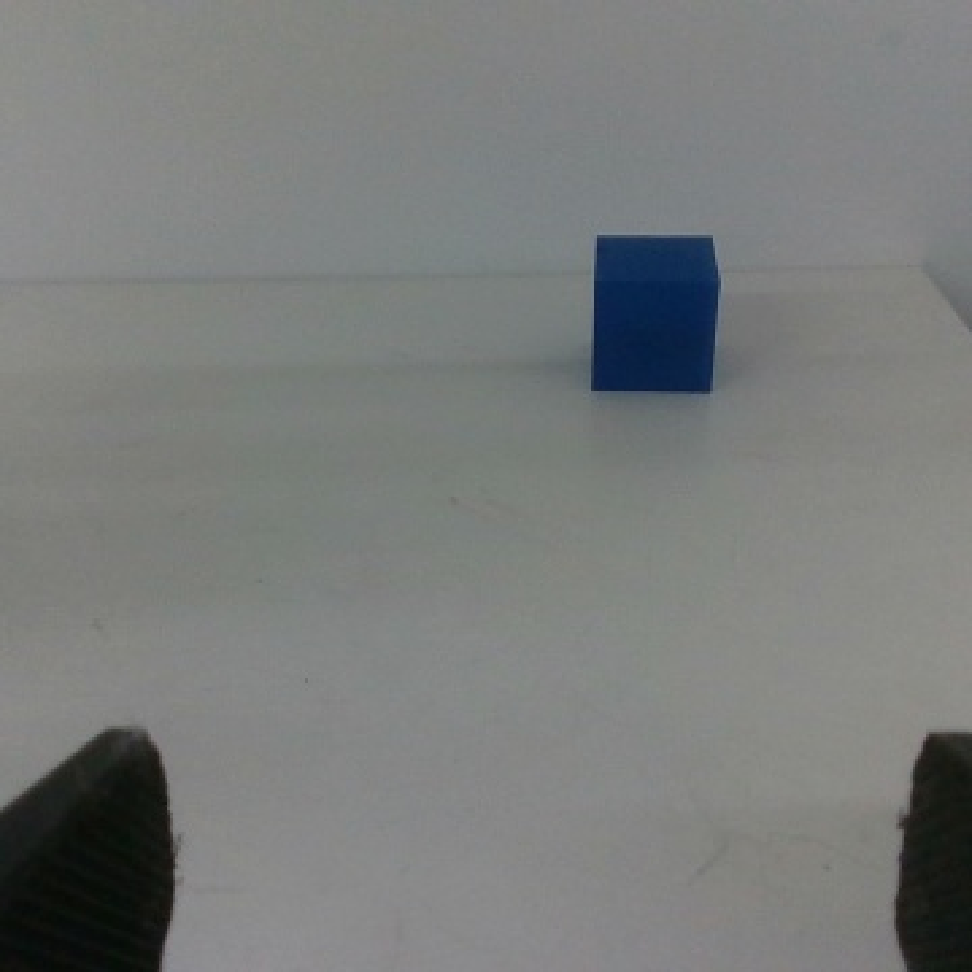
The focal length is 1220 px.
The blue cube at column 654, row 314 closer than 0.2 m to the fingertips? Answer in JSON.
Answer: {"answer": false}
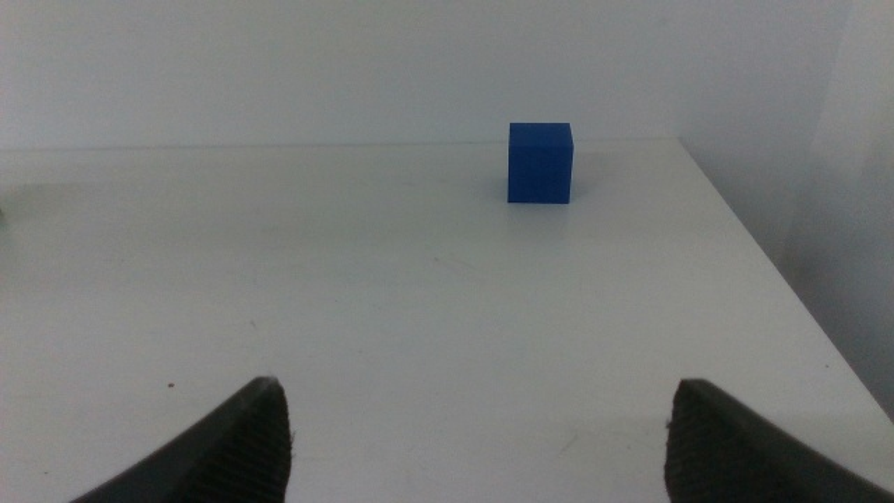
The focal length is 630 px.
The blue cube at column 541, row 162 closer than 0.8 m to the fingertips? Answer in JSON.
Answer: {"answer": true}
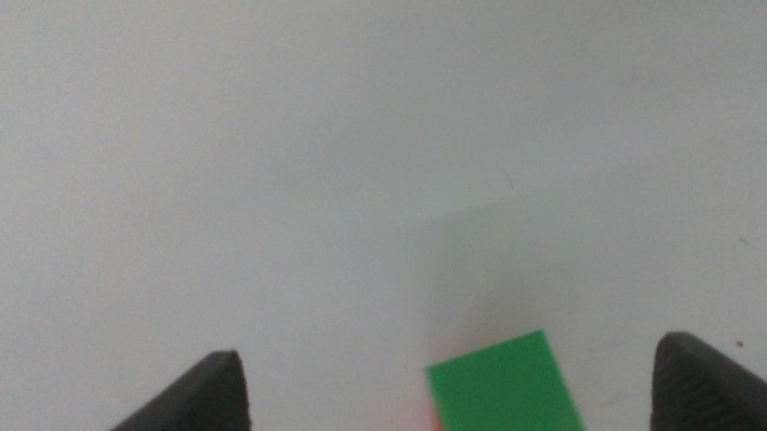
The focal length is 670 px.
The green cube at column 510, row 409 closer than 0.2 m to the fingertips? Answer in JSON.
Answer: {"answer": true}
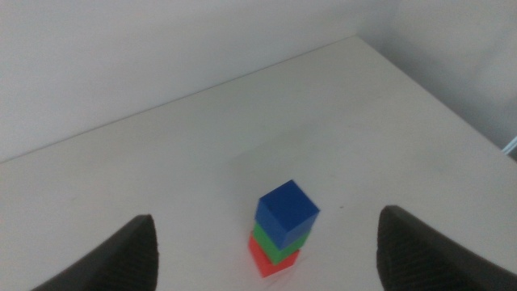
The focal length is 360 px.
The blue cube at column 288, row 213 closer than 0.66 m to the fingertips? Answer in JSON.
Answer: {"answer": true}
